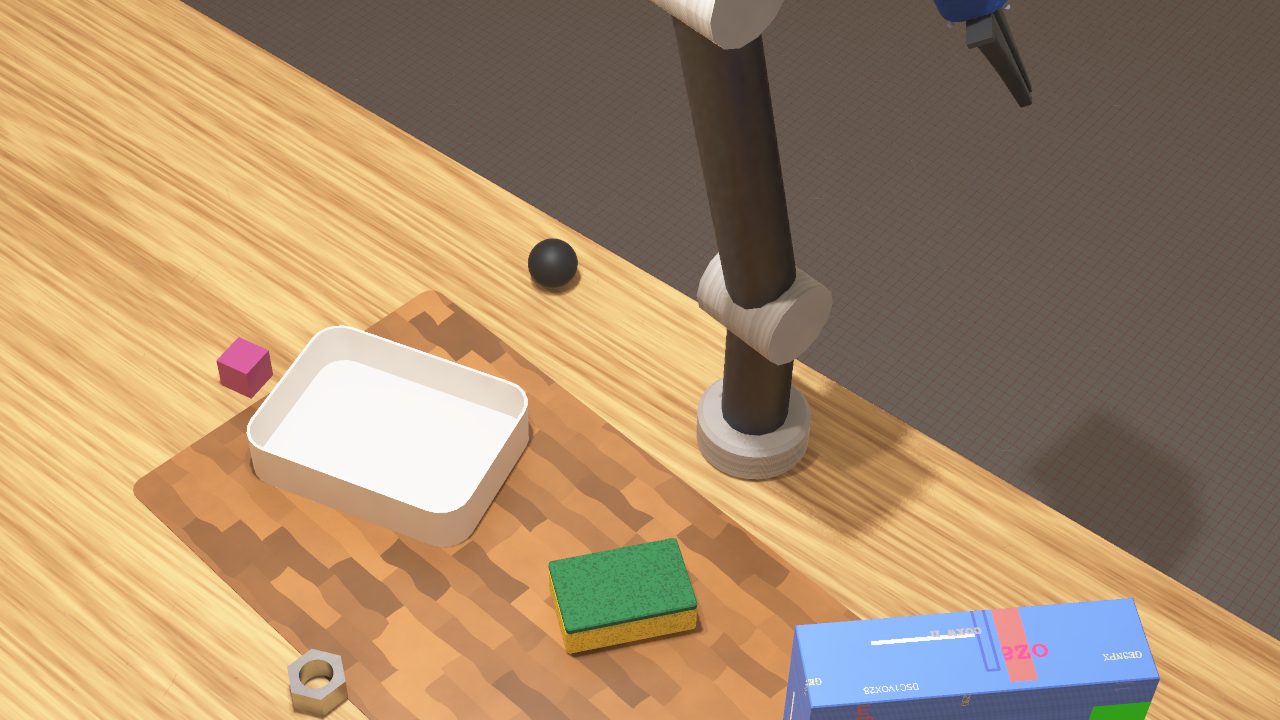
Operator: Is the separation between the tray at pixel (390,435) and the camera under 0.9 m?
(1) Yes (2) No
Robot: (2)
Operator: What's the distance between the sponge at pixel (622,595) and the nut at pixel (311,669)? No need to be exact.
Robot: 0.2 m.
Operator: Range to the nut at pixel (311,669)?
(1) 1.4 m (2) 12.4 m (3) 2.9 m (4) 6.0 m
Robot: (1)
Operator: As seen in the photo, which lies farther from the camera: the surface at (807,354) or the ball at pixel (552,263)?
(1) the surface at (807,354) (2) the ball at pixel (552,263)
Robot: (1)
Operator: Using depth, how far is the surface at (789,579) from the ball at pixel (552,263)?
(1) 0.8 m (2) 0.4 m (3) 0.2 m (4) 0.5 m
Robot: (2)
